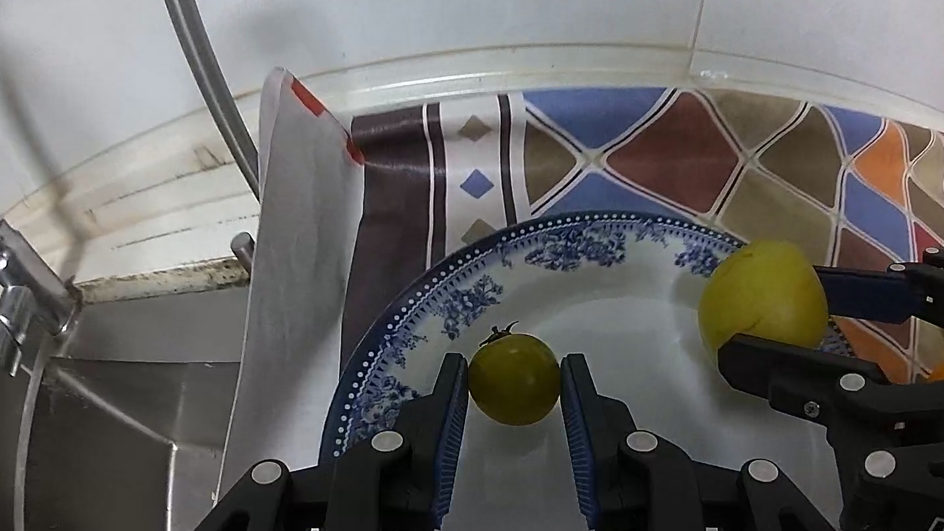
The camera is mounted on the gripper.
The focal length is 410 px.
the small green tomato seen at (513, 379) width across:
2.9 cm
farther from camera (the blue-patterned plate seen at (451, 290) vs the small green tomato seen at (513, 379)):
the blue-patterned plate
